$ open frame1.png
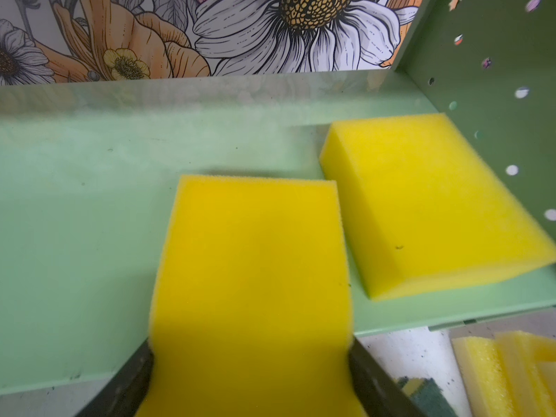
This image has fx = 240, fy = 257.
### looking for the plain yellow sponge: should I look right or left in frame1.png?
right

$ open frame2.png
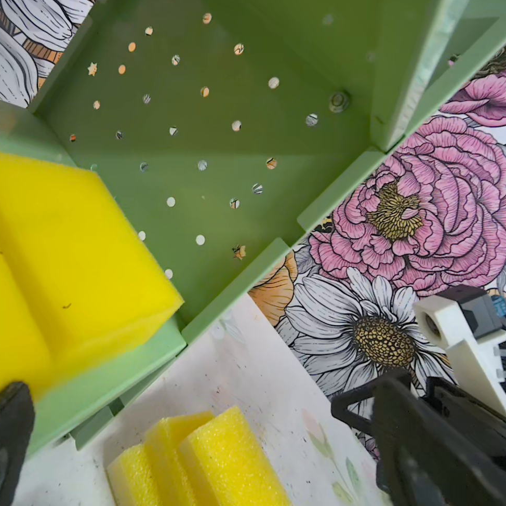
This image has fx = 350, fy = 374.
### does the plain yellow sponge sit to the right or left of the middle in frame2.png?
left

